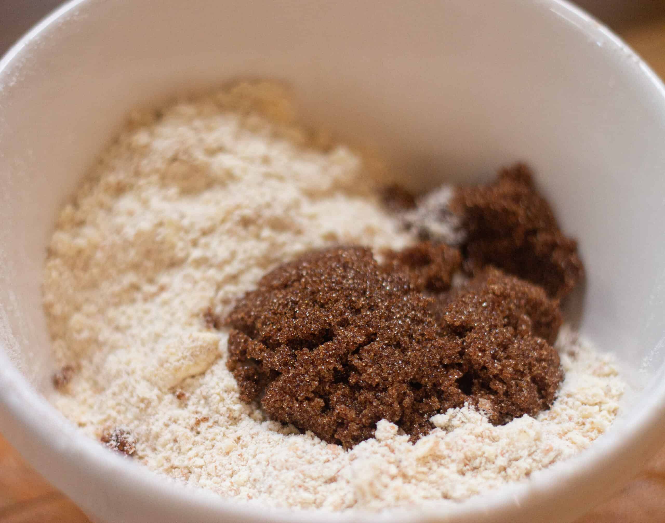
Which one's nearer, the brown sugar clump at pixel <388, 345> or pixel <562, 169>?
brown sugar clump at pixel <388, 345>
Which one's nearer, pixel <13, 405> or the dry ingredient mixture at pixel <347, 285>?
pixel <13, 405>
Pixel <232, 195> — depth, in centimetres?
18.8
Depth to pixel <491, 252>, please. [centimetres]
19.3
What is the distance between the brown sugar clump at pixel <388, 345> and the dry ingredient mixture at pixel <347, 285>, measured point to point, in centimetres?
1.5
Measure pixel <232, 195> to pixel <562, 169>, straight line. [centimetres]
6.9
